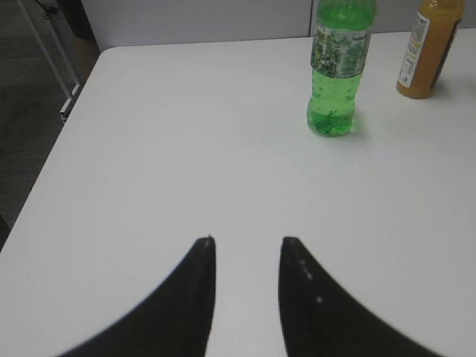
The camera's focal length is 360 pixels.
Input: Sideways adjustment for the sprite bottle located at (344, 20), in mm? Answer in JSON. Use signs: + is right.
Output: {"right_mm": 99}
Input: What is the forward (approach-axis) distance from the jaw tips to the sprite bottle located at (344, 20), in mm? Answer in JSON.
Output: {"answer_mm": 289}
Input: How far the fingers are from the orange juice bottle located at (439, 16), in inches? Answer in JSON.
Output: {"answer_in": 17.3}
